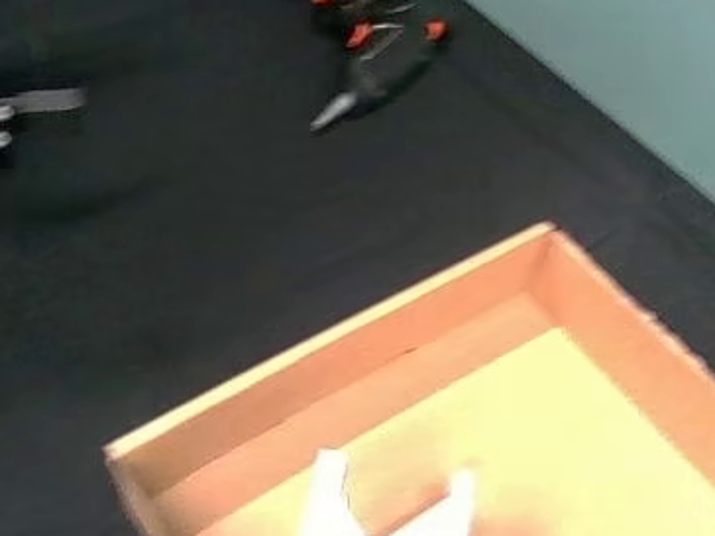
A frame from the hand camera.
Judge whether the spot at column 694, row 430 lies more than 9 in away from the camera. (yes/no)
yes
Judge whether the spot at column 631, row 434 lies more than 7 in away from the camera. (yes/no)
yes
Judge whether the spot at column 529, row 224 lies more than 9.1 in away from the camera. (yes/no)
yes
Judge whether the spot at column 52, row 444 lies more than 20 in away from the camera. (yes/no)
no
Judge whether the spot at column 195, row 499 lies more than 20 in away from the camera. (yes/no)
no
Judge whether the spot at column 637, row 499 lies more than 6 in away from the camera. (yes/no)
yes
